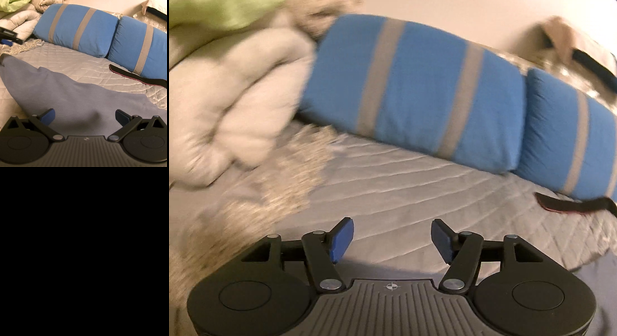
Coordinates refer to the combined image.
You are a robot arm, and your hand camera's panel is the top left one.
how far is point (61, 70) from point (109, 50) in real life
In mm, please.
approx. 336mm

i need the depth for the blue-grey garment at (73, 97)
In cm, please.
approx. 20.6cm

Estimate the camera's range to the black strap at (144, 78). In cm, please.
approx. 41.6cm

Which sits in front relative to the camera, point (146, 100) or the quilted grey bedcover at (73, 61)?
point (146, 100)

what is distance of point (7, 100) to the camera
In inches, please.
approx. 6.9in

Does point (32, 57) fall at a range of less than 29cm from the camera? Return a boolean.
false

